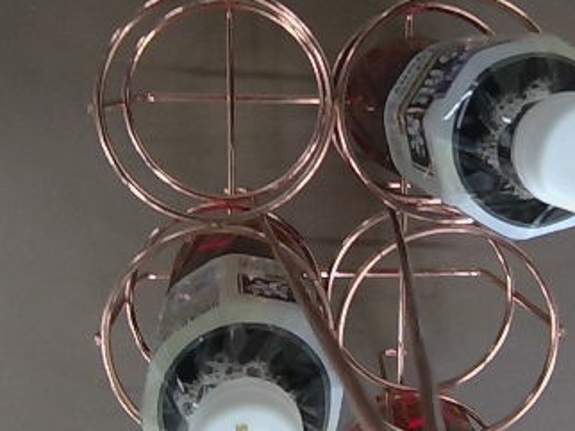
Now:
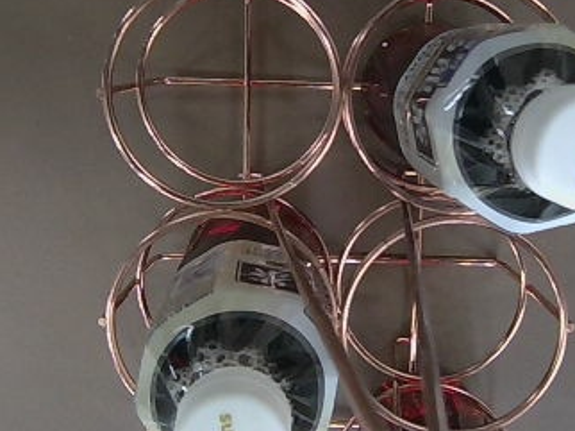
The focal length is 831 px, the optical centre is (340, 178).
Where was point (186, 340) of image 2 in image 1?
moved
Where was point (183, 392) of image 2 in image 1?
moved
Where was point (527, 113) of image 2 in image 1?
moved
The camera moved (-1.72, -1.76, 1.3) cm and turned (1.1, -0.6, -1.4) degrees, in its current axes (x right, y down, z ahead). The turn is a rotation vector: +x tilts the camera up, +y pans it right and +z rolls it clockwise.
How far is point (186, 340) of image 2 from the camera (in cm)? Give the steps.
Match in image 1: it moved, so can't triangulate
Estimated depth ≈ 25.3 cm
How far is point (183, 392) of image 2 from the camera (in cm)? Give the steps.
Match in image 1: it moved, so can't triangulate
Estimated depth ≈ 23.6 cm
